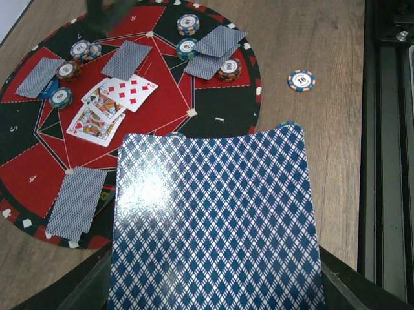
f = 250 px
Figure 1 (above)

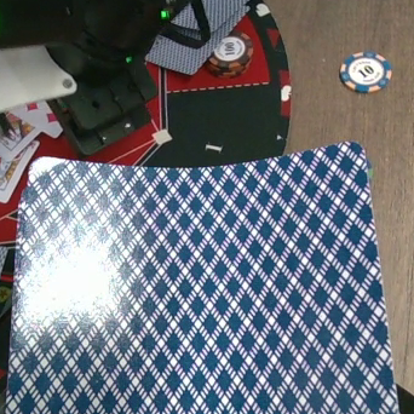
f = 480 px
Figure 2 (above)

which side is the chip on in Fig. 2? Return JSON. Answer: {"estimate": "right"}
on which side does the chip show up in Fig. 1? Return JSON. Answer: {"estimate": "right"}
